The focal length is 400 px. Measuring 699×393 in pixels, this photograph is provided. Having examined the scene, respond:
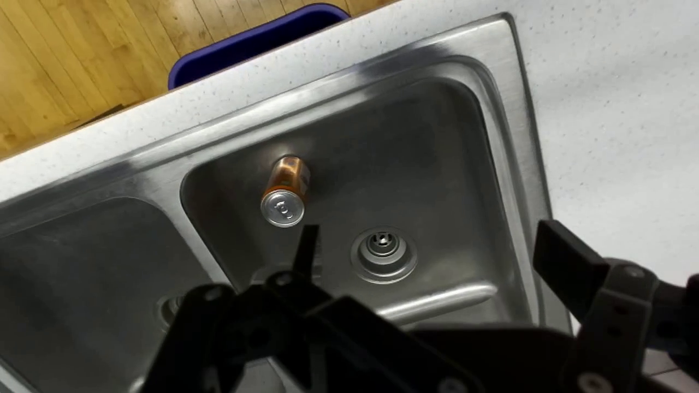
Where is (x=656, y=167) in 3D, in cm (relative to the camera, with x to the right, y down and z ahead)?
(34.2, -3.4, 45.2)

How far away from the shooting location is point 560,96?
417 millimetres

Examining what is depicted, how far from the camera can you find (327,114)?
42.4 cm

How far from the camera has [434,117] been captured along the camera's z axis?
0.540m

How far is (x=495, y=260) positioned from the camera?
0.610 metres

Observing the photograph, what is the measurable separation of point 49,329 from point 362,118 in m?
0.627

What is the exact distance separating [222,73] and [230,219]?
0.235 metres

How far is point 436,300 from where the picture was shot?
71.5 centimetres

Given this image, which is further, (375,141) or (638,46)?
(375,141)

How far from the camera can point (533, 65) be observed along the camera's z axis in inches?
15.88

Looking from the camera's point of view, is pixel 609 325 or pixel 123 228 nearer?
pixel 609 325

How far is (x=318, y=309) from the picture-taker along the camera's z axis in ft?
0.316

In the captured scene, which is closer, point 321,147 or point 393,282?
point 321,147

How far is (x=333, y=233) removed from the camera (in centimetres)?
65.1

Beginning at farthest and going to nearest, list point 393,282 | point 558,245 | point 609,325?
point 393,282 → point 558,245 → point 609,325

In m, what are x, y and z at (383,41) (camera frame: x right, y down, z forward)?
(0.030, -0.154, 0.394)

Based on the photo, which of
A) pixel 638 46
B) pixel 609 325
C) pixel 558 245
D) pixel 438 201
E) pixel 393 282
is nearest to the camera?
pixel 609 325

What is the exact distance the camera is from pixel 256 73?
0.404 m

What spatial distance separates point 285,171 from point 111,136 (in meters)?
0.206

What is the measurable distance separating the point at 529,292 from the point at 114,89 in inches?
57.54

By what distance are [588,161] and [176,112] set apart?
0.451 meters

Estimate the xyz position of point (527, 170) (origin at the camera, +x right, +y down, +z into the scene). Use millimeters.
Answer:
(193, -31, 443)

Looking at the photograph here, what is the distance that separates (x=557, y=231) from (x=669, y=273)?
1.686ft
